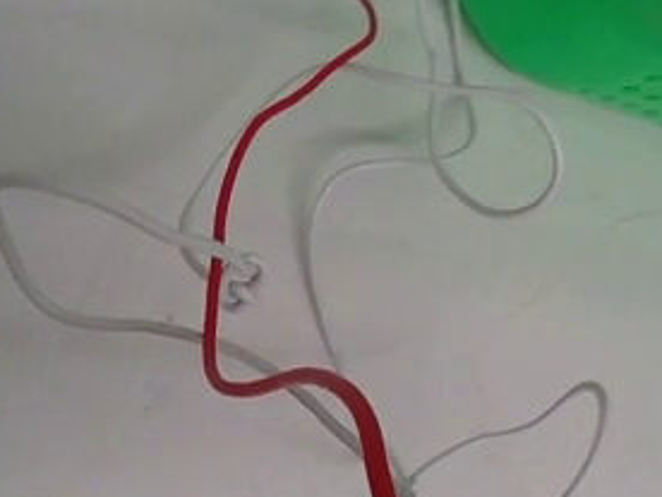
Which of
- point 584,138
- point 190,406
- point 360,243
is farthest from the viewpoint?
point 584,138

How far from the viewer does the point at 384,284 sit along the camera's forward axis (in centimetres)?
22.0

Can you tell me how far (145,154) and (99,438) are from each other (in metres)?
0.06

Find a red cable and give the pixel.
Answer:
(236, 162)

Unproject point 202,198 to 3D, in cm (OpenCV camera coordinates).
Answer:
(-2.7, -1.0, 20.4)

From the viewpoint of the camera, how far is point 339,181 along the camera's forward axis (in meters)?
0.22

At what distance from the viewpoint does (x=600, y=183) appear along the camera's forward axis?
0.838 ft

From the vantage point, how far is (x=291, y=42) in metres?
0.22

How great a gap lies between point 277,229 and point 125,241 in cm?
3.3

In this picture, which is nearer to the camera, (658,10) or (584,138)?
(658,10)

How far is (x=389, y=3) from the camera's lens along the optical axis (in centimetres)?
23.4

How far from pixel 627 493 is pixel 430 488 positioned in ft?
0.20

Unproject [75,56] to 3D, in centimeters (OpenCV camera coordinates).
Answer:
(-5.1, -3.9, 19.7)

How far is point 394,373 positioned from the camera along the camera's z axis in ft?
0.71

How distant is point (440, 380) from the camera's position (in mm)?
222

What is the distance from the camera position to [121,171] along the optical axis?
0.647 ft

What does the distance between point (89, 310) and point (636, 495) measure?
0.15m

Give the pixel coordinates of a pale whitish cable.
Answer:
[519, 183]

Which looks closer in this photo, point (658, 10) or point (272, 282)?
point (658, 10)
